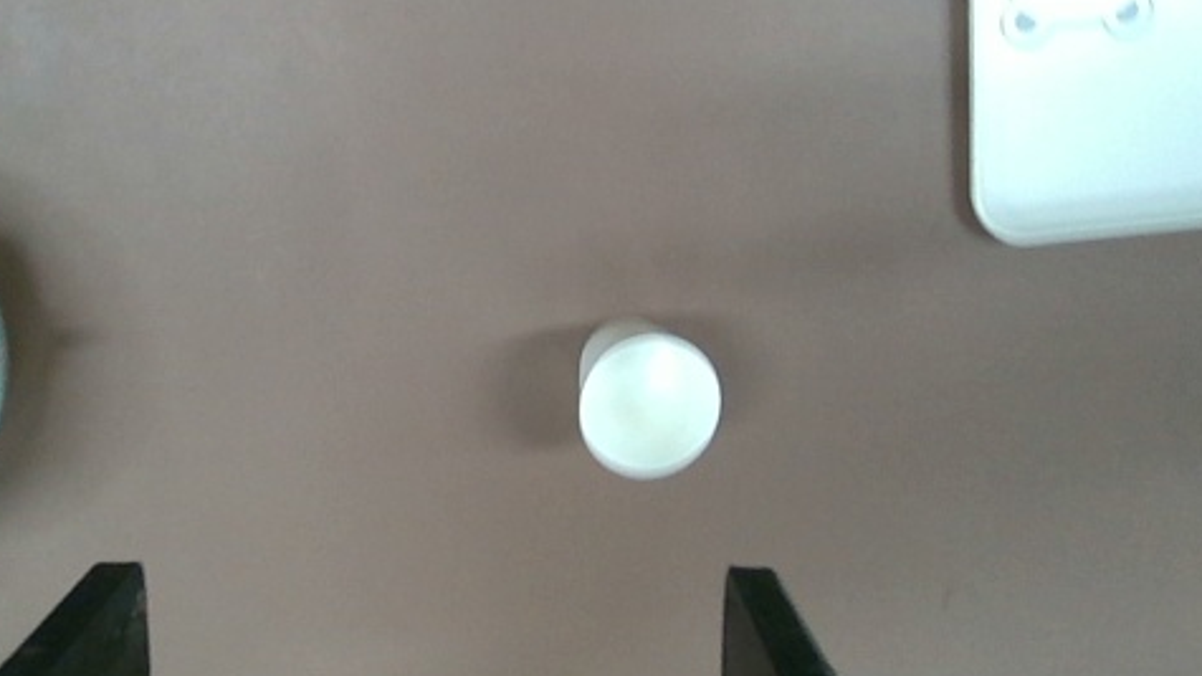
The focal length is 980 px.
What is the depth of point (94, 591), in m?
0.139
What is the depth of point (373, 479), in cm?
62.3
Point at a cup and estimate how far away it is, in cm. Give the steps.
Position in the image: (649, 388)
Edges: (650, 325), (650, 477)
Apparent size = 477 - 325 = 152 px
Real size ≈ 8.4 cm
Depth = focal length * real size / apparent size = 980 * 8.4 / 152 = 54.2 cm
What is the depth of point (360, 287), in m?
0.602
